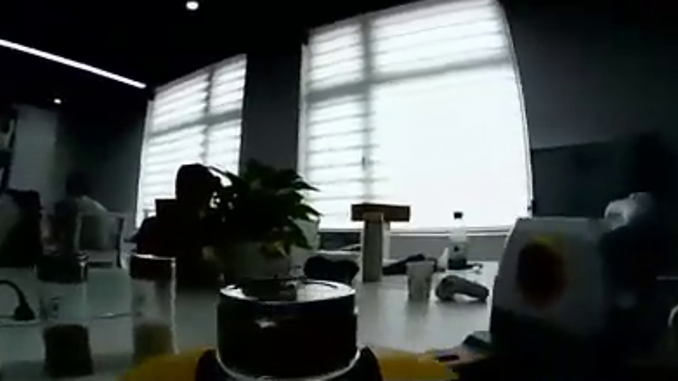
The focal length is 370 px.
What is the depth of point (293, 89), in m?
2.983
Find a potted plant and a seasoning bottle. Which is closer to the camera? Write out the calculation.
Potted plant: at (262, 213), depth ≈ 101.5 cm
Seasoning bottle: at (149, 271), depth ≈ 36.6 cm
Comparison: 36.6 < 101.5
Closer: seasoning bottle
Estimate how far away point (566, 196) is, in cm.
155.8
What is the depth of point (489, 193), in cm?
205.3
